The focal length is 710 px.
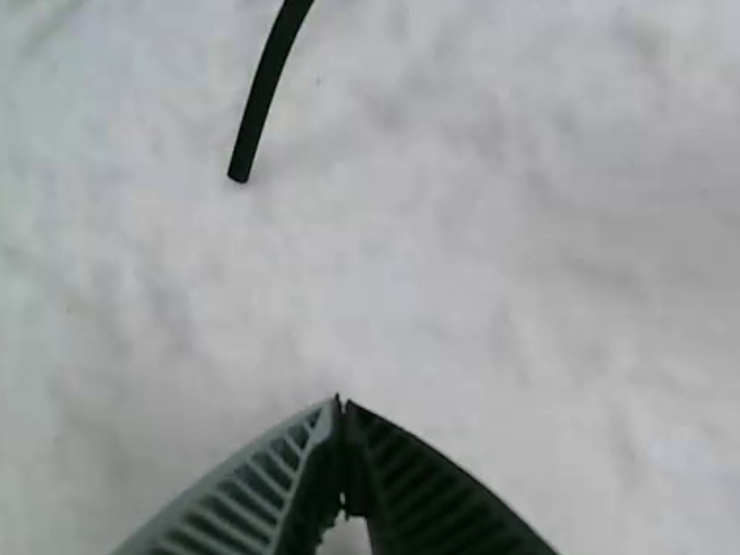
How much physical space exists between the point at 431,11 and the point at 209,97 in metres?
0.059

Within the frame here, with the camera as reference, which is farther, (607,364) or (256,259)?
(256,259)

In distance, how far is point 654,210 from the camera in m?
0.137

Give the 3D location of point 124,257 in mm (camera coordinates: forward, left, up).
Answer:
(178, 61, 5)

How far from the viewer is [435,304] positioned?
0.486 ft

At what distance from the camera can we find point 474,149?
153 mm

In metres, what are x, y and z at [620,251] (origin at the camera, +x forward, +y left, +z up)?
(0.138, -0.049, 0.005)

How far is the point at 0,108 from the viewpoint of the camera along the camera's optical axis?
0.204 m

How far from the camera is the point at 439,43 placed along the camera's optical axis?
0.161 m

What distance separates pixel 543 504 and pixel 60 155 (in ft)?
0.492

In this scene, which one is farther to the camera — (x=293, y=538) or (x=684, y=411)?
(x=684, y=411)

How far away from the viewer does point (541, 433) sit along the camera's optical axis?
0.135 metres

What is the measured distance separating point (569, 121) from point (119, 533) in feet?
0.440

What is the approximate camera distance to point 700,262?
13.2cm

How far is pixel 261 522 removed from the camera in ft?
0.312

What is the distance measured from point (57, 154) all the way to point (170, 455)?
8.8cm

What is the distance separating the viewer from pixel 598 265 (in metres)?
0.139

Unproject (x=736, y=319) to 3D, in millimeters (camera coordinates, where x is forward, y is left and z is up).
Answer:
(128, -67, -8)

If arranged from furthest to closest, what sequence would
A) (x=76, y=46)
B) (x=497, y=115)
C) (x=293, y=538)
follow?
1. (x=76, y=46)
2. (x=497, y=115)
3. (x=293, y=538)

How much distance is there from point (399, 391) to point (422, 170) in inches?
1.91

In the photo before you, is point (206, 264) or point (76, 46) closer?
point (206, 264)

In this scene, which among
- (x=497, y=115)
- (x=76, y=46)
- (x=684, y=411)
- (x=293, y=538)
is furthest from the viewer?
(x=76, y=46)

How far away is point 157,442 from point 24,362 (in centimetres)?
4.6
